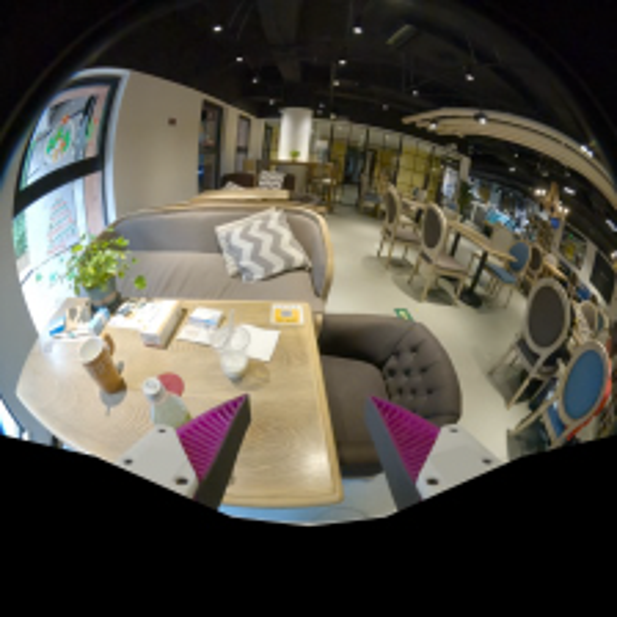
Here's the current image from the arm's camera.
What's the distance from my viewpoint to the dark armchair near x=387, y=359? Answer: 92.8 centimetres
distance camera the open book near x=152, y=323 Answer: 57.3 centimetres
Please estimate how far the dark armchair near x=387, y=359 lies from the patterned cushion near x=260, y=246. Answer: 91.1 centimetres
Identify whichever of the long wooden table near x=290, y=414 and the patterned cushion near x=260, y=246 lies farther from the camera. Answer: the patterned cushion
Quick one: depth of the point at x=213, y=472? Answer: 7.3 centimetres
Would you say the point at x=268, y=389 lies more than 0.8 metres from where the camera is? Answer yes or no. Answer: no
